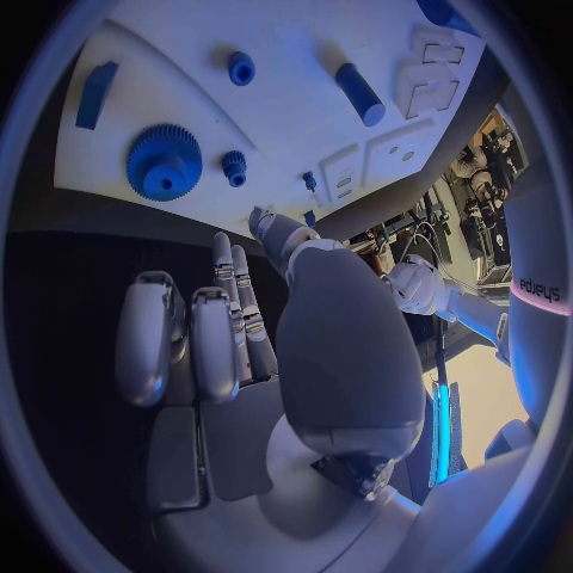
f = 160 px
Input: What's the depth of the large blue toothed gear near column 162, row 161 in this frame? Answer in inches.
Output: 3.2 in
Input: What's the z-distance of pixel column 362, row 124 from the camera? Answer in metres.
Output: 0.128 m
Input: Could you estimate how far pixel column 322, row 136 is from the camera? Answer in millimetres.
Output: 135 mm
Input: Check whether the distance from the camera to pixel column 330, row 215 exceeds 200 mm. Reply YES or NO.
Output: YES
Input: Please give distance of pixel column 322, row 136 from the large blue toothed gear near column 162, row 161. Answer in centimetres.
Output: 14.6 cm
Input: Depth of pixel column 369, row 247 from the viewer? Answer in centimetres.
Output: 152.7 cm
